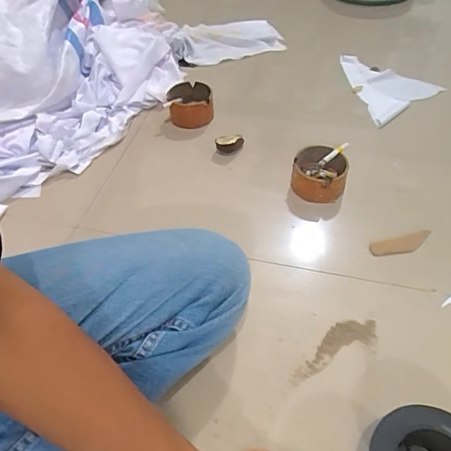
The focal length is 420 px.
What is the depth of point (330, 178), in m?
0.632
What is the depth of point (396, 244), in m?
0.575
